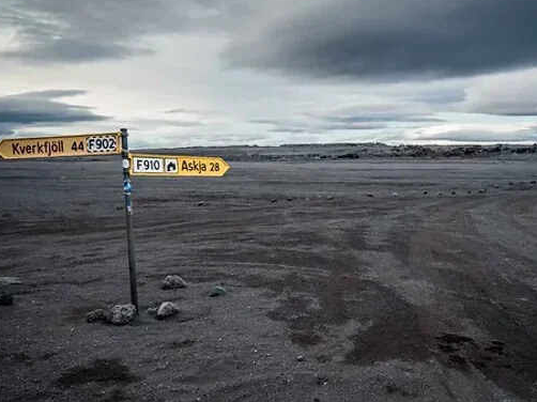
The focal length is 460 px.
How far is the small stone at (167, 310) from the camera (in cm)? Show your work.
Endpoints: (155, 310), (179, 310)
True size ≈ 37.8 cm
Size in the image = 179 - 155 = 24 px
Depth = focal length × true size / size in the image = 460 × 37.8 / 24 = 724.5 cm
